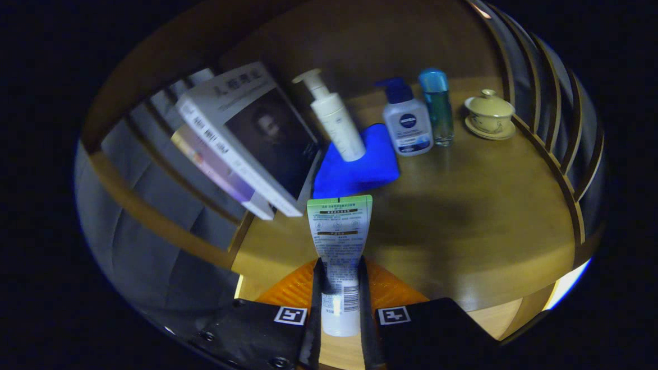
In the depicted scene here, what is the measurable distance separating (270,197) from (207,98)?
17.8 cm

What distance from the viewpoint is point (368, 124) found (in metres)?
0.346

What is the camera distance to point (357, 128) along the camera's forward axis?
36.2 cm

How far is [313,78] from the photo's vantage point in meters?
0.207

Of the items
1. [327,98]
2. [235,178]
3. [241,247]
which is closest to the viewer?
[327,98]

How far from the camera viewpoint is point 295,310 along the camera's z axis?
0.205 feet

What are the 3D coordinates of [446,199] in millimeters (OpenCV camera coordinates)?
(144, 21, 194)

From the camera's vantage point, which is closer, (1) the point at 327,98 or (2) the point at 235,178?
(1) the point at 327,98

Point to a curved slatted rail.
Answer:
[547, 118]

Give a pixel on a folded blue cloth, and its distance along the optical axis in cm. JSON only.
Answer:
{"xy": [355, 171], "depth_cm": 26.8}

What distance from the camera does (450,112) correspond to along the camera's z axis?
198mm

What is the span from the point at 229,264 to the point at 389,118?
38.6 cm

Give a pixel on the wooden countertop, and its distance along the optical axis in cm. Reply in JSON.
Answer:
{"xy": [463, 225], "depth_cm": 16.1}

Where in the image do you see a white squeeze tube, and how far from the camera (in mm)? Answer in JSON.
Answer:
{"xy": [340, 236], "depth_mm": 123}

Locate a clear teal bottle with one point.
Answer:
[438, 107]

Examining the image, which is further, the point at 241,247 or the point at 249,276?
the point at 241,247

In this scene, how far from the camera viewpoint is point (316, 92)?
227 mm

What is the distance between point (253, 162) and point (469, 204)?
272 millimetres

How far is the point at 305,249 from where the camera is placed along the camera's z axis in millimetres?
244

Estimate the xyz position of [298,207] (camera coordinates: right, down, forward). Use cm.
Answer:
(-4.7, 4.0, 27.6)

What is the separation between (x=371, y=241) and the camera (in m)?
0.208

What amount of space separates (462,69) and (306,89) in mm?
291

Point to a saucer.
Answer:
(499, 135)
